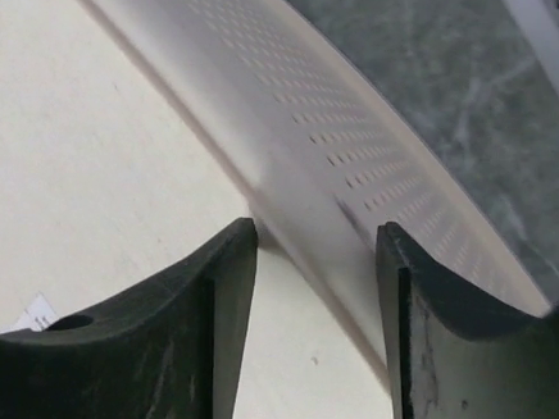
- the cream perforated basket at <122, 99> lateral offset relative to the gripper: Left: 6.2 cm
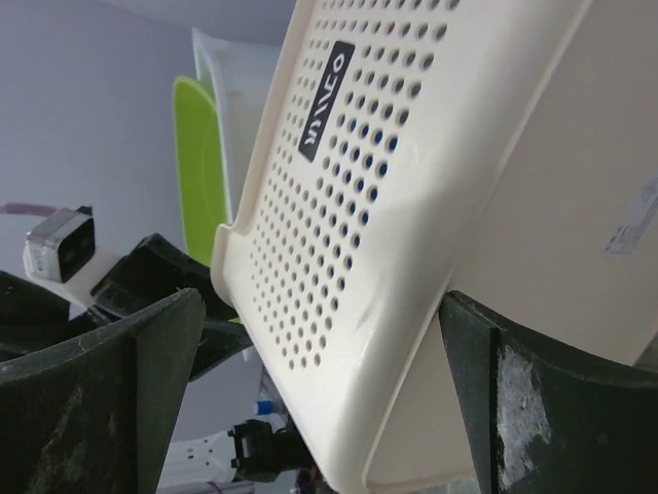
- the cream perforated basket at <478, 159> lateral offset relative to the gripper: Right: 4.7 cm
